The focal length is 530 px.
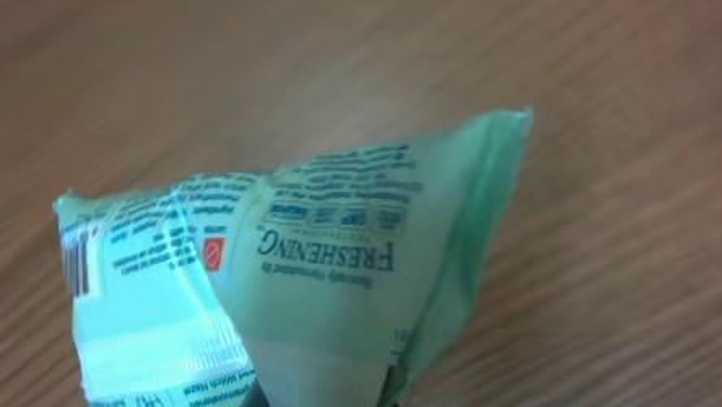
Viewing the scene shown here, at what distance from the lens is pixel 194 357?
9.9 centimetres

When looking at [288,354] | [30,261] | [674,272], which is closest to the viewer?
[288,354]

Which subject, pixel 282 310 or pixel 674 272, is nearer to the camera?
pixel 282 310

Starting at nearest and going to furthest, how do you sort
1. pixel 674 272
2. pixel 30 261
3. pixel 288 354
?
pixel 288 354 < pixel 674 272 < pixel 30 261

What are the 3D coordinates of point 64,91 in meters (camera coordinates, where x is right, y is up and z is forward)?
(-0.154, 0.058, 0.261)

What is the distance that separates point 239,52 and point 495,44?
12.1cm

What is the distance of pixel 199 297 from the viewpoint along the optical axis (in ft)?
0.328

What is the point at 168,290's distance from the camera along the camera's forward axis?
102mm

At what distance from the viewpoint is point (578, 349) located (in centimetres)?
23.6

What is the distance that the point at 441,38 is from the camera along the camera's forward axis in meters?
0.250

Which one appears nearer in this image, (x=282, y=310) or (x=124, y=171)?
(x=282, y=310)

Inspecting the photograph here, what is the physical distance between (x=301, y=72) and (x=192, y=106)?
57 mm

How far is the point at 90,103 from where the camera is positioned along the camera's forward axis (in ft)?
0.852

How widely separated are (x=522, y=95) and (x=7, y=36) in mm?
265

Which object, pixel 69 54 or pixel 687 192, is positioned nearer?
pixel 687 192

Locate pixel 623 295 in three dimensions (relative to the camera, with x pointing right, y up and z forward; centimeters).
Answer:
(11.3, -4.0, 23.7)

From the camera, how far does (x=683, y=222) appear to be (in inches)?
9.33

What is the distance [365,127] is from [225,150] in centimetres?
6.9

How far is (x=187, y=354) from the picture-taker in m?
0.100

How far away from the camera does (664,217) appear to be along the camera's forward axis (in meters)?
0.238

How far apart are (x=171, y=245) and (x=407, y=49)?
0.177 m

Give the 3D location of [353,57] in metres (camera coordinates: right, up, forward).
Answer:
(-0.004, 0.069, 0.252)

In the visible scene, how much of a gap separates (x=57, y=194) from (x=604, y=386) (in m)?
0.273
